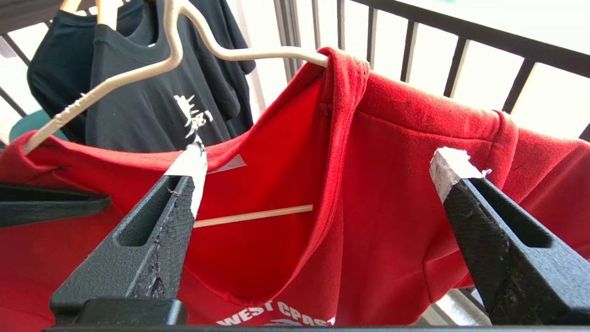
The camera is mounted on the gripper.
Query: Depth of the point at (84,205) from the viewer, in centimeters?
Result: 15.7 centimeters
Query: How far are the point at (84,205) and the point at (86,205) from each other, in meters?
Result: 0.001 meters
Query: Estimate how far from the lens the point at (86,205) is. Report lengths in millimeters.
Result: 157 millimeters
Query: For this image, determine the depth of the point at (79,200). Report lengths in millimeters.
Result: 162 millimeters
